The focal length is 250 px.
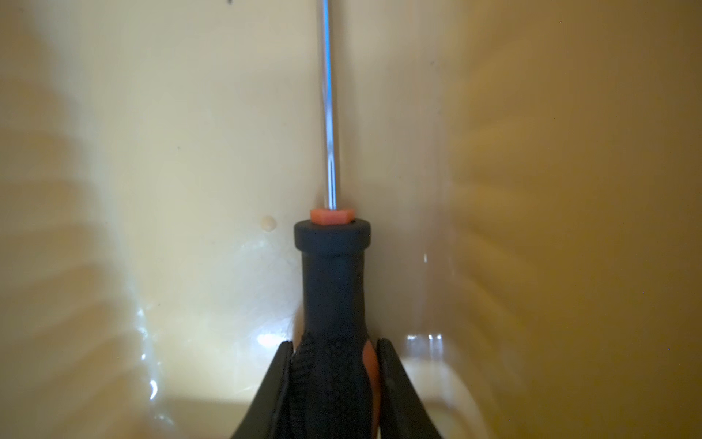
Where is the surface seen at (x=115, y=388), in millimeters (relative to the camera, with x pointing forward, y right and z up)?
(101, -94, -67)

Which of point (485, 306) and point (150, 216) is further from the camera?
point (150, 216)

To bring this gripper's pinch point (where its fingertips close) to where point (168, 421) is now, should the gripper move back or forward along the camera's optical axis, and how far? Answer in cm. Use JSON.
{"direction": "forward", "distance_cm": 2.1}

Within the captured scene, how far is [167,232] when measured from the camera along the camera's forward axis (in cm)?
9.9

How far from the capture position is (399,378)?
0.07m

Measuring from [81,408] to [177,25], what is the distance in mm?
134

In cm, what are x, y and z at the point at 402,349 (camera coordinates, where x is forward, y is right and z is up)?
(10.0, 2.3, -5.2)

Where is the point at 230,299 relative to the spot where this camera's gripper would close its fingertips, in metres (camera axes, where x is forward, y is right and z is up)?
(0.008, -0.046, 0.017)

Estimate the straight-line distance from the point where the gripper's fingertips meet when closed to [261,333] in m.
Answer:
0.04

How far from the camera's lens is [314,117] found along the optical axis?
87mm

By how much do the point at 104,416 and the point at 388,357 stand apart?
0.12 metres

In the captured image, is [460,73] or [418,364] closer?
[460,73]

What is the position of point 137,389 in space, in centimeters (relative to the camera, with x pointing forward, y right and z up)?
(10.8, -9.1, -7.3)

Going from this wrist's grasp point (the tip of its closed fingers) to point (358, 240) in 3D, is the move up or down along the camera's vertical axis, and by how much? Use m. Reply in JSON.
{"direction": "up", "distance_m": 0.043}

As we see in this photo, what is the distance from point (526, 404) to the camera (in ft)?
0.21

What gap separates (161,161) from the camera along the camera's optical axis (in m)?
0.09

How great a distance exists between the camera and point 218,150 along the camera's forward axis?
9.1 cm

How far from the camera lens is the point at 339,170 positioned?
8.9 cm

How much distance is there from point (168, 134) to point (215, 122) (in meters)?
0.02

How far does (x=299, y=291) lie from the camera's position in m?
0.10

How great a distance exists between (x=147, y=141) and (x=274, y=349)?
0.09 meters

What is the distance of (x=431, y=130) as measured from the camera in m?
0.08

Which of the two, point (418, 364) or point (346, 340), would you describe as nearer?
point (346, 340)

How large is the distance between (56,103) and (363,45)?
0.11 m

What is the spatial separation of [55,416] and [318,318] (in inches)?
3.81
